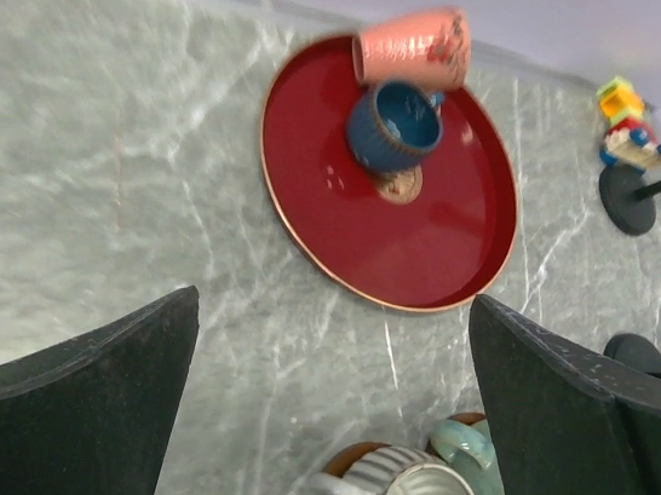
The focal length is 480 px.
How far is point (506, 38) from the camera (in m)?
0.634
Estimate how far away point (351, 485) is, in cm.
30.6
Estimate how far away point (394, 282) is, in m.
0.454
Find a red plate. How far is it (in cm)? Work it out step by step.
Pixel: (421, 254)
Opposite edges: (263, 123), (514, 238)
Span in the image = sqrt((514 - 263)**2 + (238 - 123)**2) = 276 px
Real span ~ 29.3 cm
Distance from the camera = focal length * real span / span in the image = 480 * 29.3 / 276 = 51.0 cm
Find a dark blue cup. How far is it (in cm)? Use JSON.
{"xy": [384, 133], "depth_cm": 42.1}
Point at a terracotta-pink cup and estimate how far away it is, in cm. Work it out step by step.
Pixel: (421, 49)
Opposite edges: (352, 49), (470, 49)
Span in the image = 470 - 352 = 118 px
Real span ~ 11.5 cm
Distance from the camera = focal length * real span / span in the image = 480 * 11.5 / 118 = 46.8 cm
